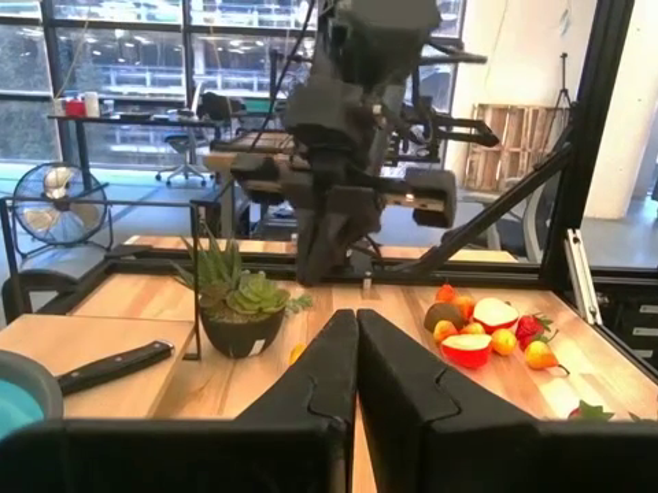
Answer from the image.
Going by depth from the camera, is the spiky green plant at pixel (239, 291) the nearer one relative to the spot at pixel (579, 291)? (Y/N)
Y.
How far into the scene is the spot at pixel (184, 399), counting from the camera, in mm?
Roughly 440 millimetres.
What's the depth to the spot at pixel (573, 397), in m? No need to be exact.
Roughly 0.47 metres.
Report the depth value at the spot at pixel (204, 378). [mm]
Roughly 474 millimetres.
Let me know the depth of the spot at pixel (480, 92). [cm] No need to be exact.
Roughly 429 centimetres.
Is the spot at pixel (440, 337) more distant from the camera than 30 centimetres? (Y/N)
Y.
